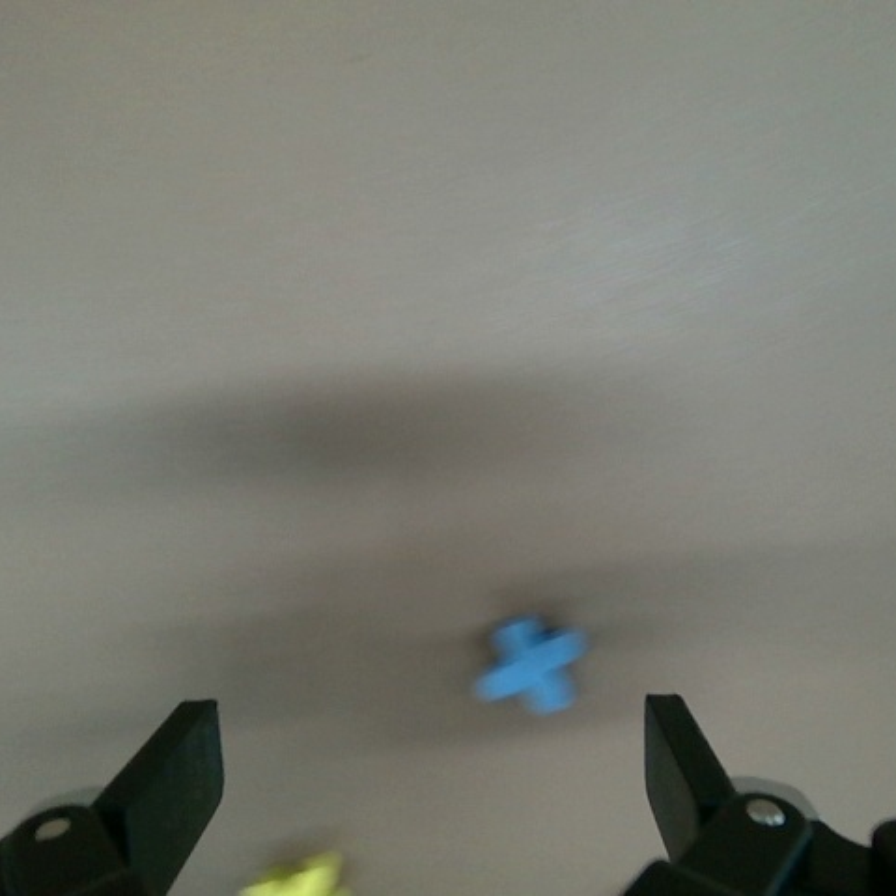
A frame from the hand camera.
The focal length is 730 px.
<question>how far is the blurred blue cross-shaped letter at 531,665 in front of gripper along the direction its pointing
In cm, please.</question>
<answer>About 4.5cm along the axis.</answer>
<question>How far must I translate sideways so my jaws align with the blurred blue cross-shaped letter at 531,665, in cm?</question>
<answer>That's 2.6cm to the right.</answer>
